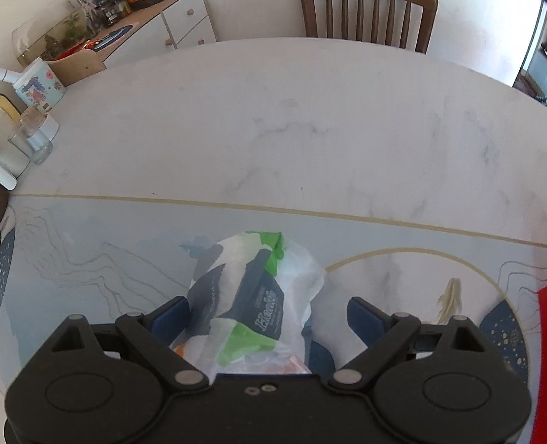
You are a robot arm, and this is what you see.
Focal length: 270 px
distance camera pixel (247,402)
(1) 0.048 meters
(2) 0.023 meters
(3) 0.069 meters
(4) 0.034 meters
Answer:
(1)
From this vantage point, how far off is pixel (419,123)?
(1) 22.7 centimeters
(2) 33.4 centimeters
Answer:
(1)
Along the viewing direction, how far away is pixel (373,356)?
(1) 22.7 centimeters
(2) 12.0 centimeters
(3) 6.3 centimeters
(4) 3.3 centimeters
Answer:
(3)
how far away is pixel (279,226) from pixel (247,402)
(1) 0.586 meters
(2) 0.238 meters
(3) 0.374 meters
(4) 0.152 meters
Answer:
(4)
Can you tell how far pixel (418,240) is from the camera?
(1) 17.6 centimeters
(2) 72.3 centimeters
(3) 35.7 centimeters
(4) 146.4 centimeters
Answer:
(1)
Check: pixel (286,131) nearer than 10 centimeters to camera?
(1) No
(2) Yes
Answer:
(1)
